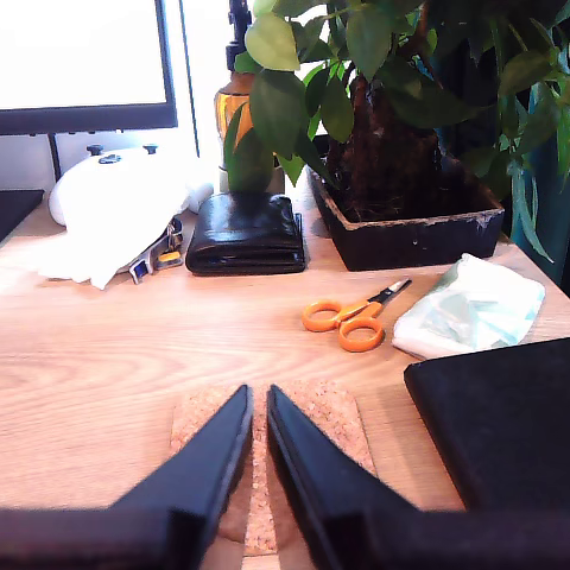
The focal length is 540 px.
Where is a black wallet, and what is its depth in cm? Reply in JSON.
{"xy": [248, 232], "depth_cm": 42.9}
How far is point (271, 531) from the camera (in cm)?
23.5
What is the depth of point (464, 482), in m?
0.227
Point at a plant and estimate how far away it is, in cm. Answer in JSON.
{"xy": [380, 44], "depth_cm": 32.0}
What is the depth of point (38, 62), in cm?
38.3
